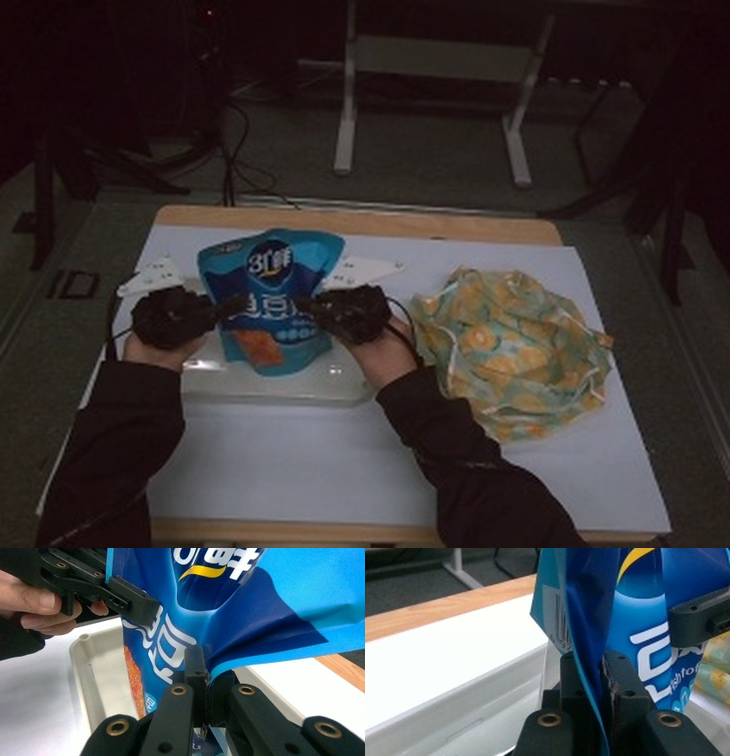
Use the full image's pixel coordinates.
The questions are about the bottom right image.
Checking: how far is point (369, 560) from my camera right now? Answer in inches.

72.6 in.

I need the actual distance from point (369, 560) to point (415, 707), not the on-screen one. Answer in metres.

1.993 m.

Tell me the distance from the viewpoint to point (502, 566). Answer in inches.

81.6 in.

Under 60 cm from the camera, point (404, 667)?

Yes.

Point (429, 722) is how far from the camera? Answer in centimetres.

22.6 cm.

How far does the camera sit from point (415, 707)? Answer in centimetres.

21.6 cm.

